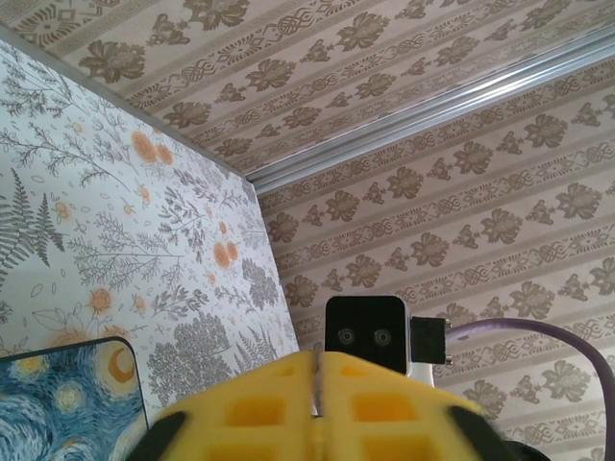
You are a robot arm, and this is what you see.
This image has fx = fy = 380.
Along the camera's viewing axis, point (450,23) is 52.5 centimeters out.
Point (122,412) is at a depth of 21.0 centimeters.
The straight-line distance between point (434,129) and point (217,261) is 50.5 centimeters.
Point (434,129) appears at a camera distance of 74.9 centimeters.
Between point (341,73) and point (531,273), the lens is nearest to point (341,73).
